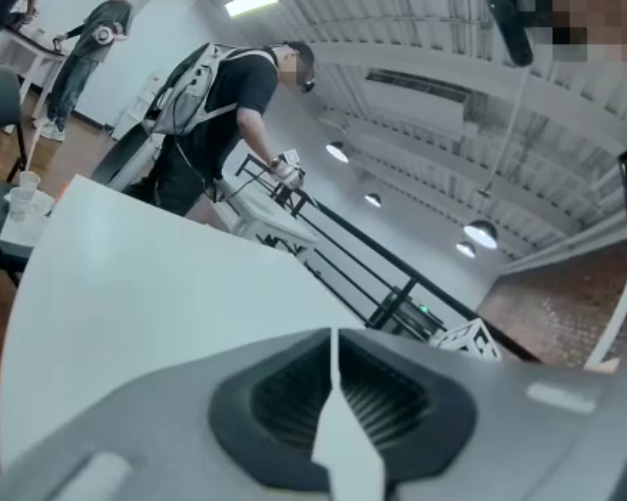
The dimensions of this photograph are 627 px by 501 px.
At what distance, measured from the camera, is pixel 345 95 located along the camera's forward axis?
3.158 meters

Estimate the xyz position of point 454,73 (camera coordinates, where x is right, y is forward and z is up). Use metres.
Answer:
(1.183, 1.231, 1.452)

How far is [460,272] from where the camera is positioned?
12.630 feet

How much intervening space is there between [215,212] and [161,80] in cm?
207.0

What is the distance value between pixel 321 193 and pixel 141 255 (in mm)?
5105

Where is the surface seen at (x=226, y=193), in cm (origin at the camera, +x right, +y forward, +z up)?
(-44.2, 102.9, 28.0)

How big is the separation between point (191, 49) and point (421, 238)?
534.1 cm

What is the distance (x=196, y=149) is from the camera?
0.877 metres

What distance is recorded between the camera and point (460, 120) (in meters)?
1.693

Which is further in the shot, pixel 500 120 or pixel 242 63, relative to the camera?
pixel 500 120

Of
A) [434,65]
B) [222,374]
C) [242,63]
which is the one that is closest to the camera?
[222,374]

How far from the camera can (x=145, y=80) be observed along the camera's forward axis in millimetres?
1985

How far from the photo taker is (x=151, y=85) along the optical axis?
2052 millimetres

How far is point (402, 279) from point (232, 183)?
3.801 metres

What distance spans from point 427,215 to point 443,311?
204.5 centimetres

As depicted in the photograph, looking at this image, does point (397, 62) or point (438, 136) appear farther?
point (438, 136)

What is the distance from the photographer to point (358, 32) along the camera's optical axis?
166.1cm

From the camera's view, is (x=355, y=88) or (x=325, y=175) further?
(x=325, y=175)

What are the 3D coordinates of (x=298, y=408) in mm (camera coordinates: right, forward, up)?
(-7, 87, -71)

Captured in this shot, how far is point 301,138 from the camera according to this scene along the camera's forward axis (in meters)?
4.195

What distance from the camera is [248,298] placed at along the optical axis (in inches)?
13.46

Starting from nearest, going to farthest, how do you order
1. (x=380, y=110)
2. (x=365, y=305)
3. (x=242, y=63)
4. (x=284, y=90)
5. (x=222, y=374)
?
1. (x=222, y=374)
2. (x=242, y=63)
3. (x=380, y=110)
4. (x=284, y=90)
5. (x=365, y=305)

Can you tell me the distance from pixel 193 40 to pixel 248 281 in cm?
381.4
